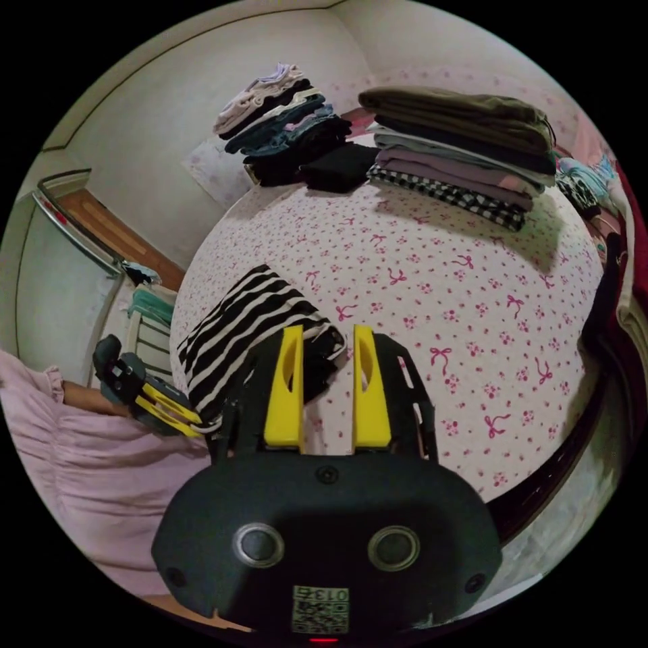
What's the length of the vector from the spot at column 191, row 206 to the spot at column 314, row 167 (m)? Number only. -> 1.67
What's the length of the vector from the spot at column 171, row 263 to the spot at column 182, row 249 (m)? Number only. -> 0.18
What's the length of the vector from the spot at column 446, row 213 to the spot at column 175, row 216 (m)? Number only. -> 2.03
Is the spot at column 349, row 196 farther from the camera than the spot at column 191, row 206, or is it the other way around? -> spot at column 191, row 206
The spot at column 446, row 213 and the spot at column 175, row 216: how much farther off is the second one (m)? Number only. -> 0.99
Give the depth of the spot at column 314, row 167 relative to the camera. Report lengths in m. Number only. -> 0.35
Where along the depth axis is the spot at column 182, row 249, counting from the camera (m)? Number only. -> 1.46
